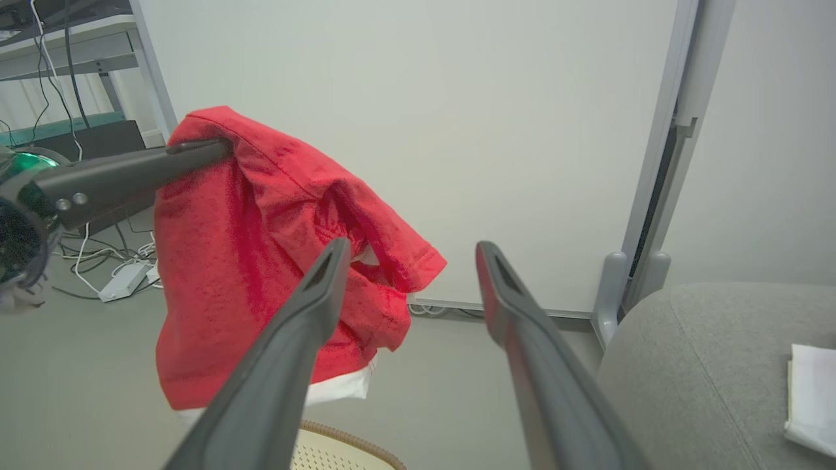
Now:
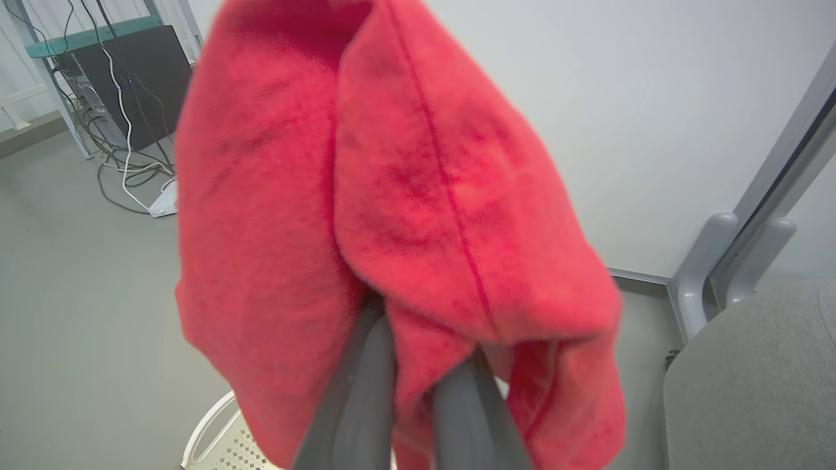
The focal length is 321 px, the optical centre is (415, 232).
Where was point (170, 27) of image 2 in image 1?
[132, 122]
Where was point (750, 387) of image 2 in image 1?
[636, 369]
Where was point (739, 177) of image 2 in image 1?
[618, 224]
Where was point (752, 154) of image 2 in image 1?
[622, 206]
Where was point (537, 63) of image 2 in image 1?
[459, 151]
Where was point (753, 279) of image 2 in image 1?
hidden
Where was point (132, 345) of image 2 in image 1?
[82, 431]
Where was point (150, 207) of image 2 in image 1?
[101, 292]
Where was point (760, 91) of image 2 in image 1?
[615, 162]
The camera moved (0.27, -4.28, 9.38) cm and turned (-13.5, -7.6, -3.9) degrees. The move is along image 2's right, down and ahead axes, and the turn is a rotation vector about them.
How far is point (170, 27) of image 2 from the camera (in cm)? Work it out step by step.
Same point in image 1: (132, 122)
Lens distortion: too large to triangulate
Depth ≈ 135.9 cm
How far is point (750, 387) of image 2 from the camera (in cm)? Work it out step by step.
Same point in image 1: (636, 369)
Lens distortion: too large to triangulate
Depth ≈ 26.0 cm
